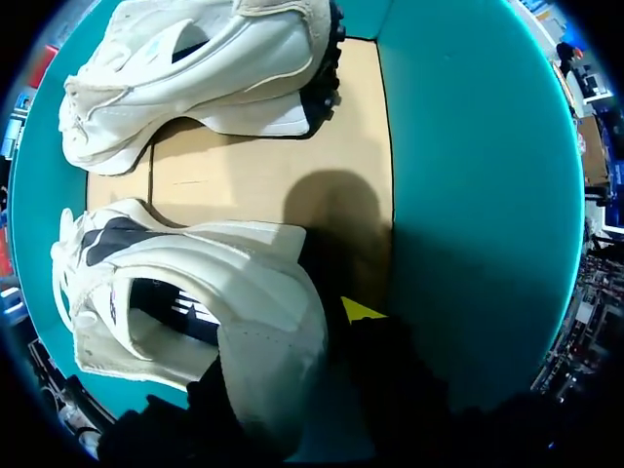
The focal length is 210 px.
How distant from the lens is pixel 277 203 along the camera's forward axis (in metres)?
0.148

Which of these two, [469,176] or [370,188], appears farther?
[370,188]

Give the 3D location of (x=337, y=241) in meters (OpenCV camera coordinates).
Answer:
(0.016, 0.013, 0.151)

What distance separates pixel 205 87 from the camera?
6.7 centimetres

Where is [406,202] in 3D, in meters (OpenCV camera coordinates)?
(0.059, -0.014, 0.128)

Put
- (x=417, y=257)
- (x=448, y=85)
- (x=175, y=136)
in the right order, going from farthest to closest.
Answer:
(x=175, y=136), (x=417, y=257), (x=448, y=85)

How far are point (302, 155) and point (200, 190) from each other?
3.38 inches

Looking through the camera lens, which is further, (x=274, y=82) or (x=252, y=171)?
(x=252, y=171)

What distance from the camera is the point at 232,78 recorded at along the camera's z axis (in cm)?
6.8

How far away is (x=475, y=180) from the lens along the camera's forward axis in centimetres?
6.2

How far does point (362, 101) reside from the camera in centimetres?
14.2

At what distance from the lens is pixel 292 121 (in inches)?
4.84

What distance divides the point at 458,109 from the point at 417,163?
4.7cm

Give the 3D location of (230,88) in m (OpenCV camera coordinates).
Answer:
(-0.040, -0.063, 0.075)

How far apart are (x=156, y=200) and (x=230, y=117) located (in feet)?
0.347

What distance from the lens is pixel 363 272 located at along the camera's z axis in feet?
0.505

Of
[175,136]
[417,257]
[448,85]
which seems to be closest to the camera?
[448,85]

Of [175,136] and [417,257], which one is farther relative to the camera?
[175,136]

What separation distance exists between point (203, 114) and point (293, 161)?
2.91 inches

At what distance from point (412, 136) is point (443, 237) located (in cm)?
6.5

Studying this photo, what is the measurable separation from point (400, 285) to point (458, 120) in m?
0.112

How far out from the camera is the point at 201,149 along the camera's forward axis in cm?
14.2

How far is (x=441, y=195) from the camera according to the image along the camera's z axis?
0.289 feet
